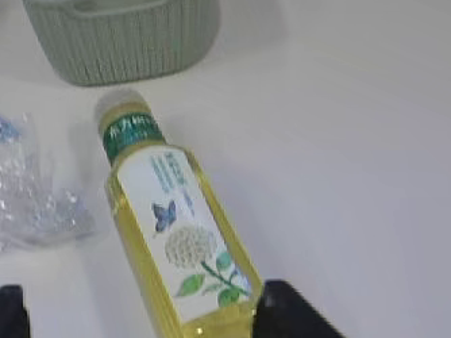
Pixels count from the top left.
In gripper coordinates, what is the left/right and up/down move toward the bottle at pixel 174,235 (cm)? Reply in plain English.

To line the gripper up with the bottle at pixel 174,235 in its own frame, it should move 2.4 centimetres right and 11.1 centimetres down.

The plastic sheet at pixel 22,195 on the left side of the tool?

yes

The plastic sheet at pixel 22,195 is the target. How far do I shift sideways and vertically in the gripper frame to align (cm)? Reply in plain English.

Aligning the claw with the plastic sheet at pixel 22,195 in the tool frame takes 7.6 centimetres left and 14.4 centimetres down.

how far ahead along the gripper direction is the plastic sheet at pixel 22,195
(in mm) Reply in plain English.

For the fingertips to be even with the plastic sheet at pixel 22,195, the arm must advance 324 millimetres.

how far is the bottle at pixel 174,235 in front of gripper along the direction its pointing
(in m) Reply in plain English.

Only counting the approach direction, the bottle at pixel 174,235 is forward of the fingertip plane by 0.210 metres.

